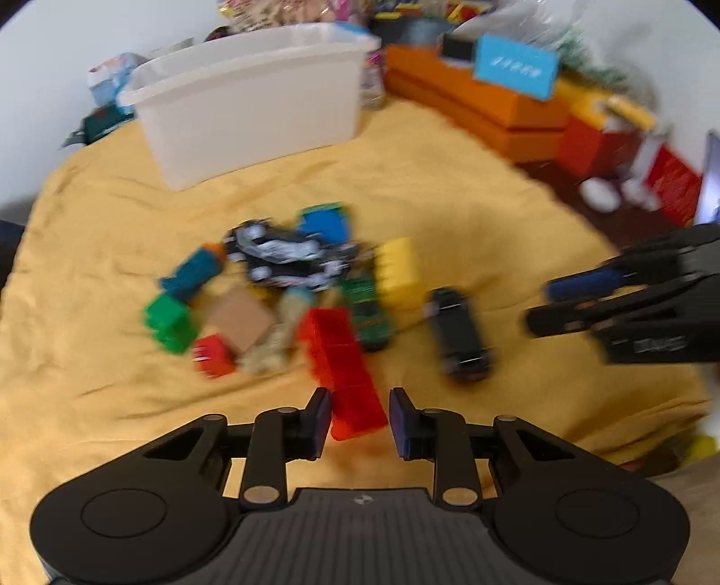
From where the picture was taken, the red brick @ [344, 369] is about 17.2cm away.
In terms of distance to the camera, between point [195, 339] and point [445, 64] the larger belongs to point [445, 64].
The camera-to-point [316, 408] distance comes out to 11.5cm.
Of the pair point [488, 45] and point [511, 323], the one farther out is point [488, 45].
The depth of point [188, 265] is 23.7cm.
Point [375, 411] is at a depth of 15.8cm.
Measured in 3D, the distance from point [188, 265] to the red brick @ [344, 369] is 15.8cm.
